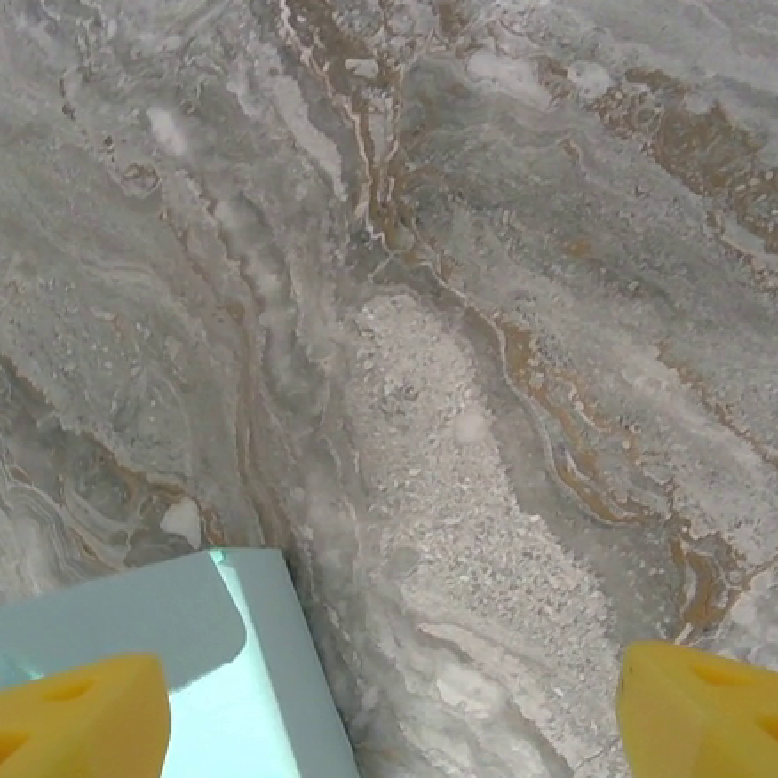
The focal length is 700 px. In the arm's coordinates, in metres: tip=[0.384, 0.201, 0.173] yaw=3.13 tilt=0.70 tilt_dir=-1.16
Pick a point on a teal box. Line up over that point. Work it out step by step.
Teal box: at (261, 771)
Spot straight below the gripper: (541, 599)
Gap right in the image ≈ -0.108 m
Gap up in the image ≈ -0.064 m
Image right, in the arm's axes = (cos(yaw), sin(yaw)) = (cos(3.13), sin(3.13)) = (-1.000, 0.012)
Image up, in the arm's axes = (-sin(yaw), cos(yaw)) = (-0.012, -1.000)
Move = gap right × image right + gap up × image up = -0.108 × (-1.000, 0.012) + (-0.064) × (-0.012, -1.000) = (0.109, 0.063) m
Target = tip + move = (0.384, 0.201) + (0.109, 0.063) = (0.493, 0.264) m
Length of the move = √(0.109² + 0.063²) = 0.126 m
Lined up already (within 0.02 m)? 0.126 ≥ 0.02, so no
